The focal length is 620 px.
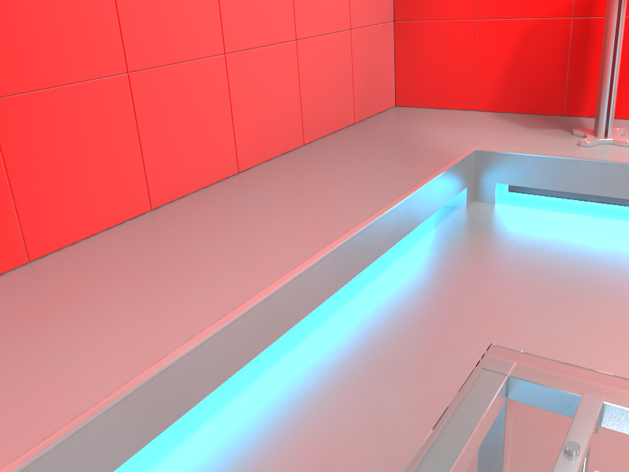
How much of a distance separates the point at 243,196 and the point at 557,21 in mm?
1935

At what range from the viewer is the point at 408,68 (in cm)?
369

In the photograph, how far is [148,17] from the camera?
7.09ft

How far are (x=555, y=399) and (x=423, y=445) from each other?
119mm

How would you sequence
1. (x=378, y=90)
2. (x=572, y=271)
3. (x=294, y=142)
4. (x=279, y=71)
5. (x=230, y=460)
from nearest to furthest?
(x=230, y=460) < (x=572, y=271) < (x=279, y=71) < (x=294, y=142) < (x=378, y=90)

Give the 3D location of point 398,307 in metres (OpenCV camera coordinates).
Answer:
(0.27, 0.23, 2.03)

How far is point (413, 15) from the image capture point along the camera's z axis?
3.56 m

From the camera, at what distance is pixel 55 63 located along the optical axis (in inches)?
74.9

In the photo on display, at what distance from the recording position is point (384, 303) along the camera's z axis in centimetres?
207

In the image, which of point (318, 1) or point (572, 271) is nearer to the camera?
point (572, 271)

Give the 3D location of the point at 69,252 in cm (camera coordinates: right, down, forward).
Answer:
(-78, 5, 200)

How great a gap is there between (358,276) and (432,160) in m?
0.72

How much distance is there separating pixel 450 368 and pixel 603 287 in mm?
715

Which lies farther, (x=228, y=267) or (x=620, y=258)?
(x=620, y=258)

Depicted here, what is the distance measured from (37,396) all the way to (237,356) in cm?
47

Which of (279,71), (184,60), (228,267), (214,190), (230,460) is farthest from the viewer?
(279,71)

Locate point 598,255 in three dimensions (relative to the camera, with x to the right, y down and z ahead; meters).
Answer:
(1.05, 0.07, 2.29)

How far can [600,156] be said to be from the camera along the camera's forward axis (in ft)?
8.46

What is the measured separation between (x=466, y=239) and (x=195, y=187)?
111 centimetres

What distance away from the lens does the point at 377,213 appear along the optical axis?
2.13m

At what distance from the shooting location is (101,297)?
5.54 ft

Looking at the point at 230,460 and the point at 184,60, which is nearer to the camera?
the point at 230,460

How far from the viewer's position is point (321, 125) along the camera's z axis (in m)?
3.18
